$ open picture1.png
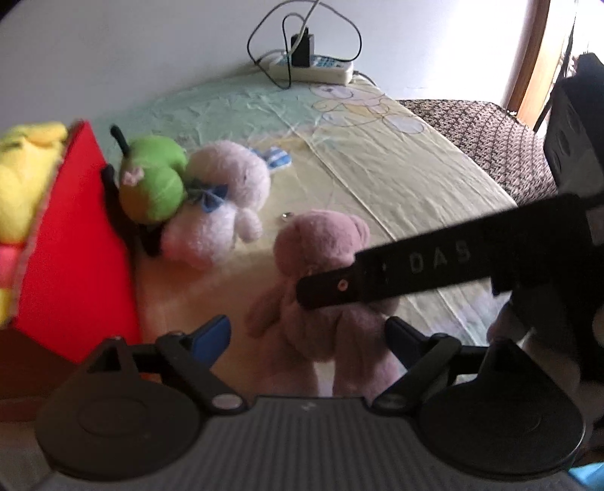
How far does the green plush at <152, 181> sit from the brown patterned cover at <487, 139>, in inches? 32.8 in
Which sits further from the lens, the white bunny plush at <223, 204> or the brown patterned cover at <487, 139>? The brown patterned cover
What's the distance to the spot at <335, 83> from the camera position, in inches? 19.0 in
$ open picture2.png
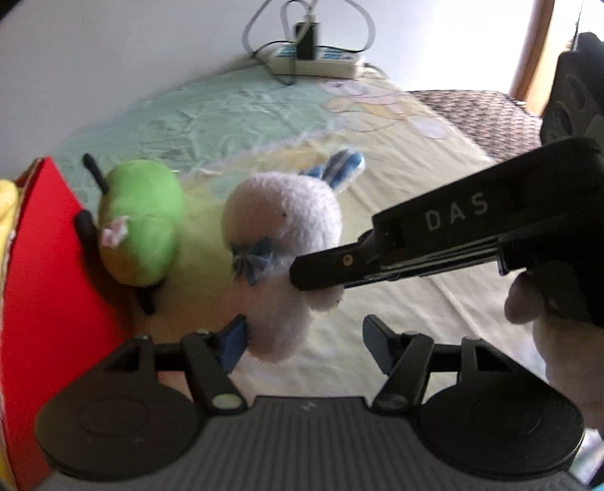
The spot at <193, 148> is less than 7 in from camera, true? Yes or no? No
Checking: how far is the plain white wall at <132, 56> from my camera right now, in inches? 13.0 in
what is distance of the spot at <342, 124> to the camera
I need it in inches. 13.1 in
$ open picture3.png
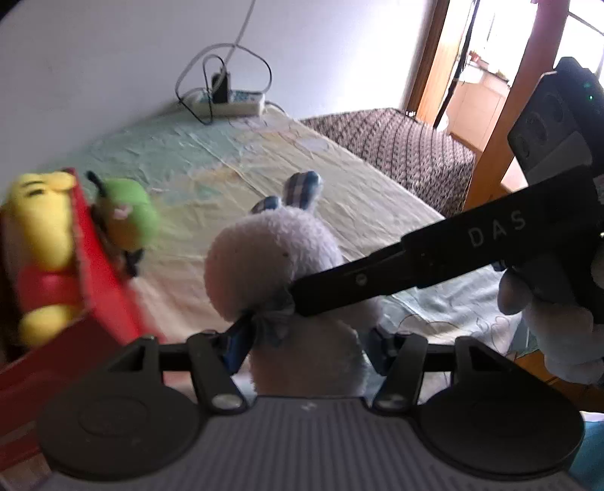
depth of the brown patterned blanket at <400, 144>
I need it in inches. 34.6 in
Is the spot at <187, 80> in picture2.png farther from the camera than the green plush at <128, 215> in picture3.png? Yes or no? Yes
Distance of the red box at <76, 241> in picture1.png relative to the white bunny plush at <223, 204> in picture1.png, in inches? 4.8 in
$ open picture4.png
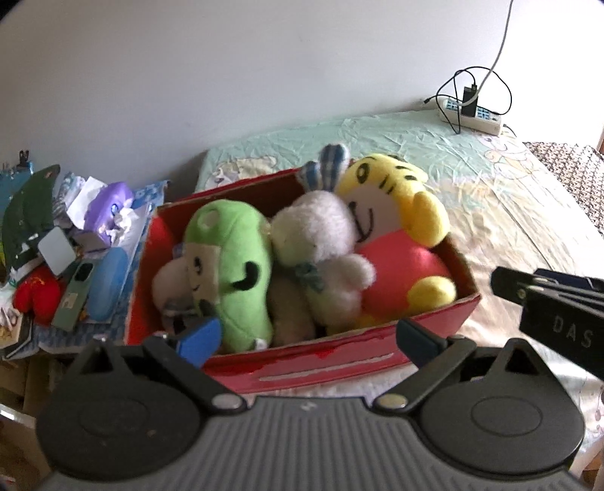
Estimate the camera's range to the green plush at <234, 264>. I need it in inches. 7.7 in
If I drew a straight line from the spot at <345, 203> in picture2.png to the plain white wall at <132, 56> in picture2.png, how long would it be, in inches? 18.5 in
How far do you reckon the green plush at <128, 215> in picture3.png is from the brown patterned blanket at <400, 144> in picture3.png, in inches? 34.7 in
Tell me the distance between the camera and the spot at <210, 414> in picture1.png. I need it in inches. 2.2 in
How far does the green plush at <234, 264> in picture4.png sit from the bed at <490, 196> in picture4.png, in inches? 17.6 in
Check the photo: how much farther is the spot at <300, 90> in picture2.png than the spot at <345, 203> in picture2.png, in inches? 5.4 in
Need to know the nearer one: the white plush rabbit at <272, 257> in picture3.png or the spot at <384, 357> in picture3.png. The spot at <384, 357> in picture3.png
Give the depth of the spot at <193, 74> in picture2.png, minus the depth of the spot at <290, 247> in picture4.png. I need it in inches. 8.0 in
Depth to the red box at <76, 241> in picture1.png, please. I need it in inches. 5.0 in
